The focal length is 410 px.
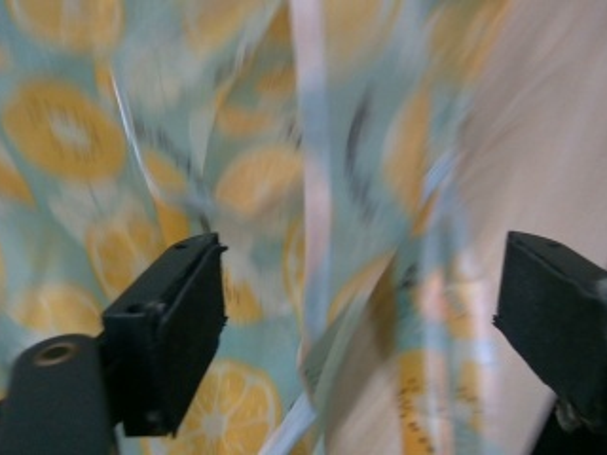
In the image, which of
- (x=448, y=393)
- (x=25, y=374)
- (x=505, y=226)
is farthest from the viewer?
(x=505, y=226)

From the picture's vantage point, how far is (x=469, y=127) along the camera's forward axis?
22.3cm

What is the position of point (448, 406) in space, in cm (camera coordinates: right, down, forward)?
(5.9, 7.3, 16.4)

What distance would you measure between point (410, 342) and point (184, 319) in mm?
123

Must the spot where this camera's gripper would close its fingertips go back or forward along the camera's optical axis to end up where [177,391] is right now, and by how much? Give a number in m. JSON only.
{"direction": "back", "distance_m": 0.035}

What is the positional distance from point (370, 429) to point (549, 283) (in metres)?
0.114

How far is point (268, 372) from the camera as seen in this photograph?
0.583 feet

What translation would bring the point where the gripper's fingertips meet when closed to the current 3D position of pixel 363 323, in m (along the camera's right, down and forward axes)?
(0.010, 0.035, 0.070)

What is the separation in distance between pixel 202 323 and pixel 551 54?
0.262m

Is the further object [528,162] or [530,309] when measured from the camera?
[528,162]

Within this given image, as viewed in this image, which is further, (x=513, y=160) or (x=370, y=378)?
(x=513, y=160)

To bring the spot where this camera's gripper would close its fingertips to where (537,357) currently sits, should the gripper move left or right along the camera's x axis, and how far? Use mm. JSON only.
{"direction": "right", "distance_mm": 30}

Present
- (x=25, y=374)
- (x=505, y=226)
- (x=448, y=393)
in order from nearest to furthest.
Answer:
(x=25, y=374), (x=448, y=393), (x=505, y=226)

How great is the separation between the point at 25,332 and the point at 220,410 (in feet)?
0.301

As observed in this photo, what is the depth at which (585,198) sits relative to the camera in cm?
19.7

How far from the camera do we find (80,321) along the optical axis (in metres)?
0.190

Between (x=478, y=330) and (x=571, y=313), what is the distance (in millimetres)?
114

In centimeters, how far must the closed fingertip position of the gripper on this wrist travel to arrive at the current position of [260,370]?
9.2

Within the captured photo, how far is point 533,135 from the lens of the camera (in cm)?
21.6

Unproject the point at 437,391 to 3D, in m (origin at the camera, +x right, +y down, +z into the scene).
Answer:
(0.056, 0.068, 0.167)

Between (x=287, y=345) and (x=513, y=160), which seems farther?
(x=513, y=160)

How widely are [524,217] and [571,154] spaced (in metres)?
0.049

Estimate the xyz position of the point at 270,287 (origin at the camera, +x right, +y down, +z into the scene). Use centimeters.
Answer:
(-1.5, 2.8, 19.3)

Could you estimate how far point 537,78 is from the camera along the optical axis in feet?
0.765

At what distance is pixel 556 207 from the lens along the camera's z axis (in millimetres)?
196

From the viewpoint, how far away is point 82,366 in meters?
0.065

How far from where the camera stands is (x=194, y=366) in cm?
8.5
